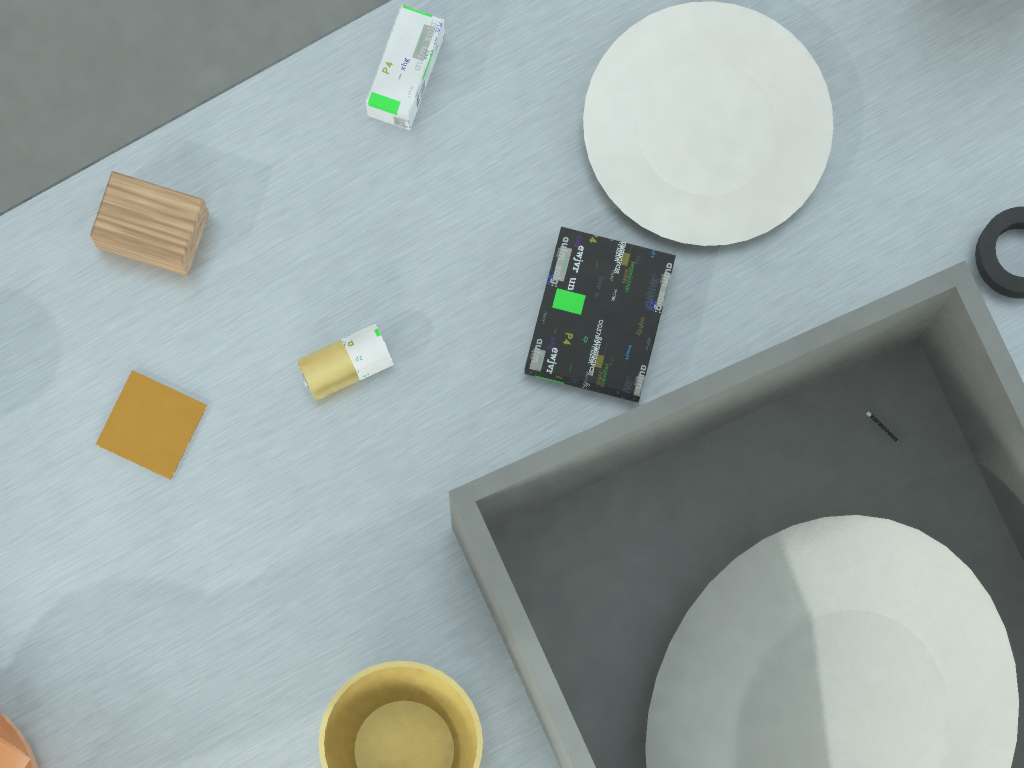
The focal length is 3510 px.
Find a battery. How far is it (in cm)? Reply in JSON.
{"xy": [344, 362], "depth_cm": 199.6}
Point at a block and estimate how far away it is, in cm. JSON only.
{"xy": [149, 223], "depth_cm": 199.2}
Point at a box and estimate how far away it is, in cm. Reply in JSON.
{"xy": [599, 314], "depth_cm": 200.2}
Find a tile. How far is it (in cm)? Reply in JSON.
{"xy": [151, 424], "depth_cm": 201.2}
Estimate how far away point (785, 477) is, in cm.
201.1
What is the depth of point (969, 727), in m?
1.86
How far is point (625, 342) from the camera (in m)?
2.00
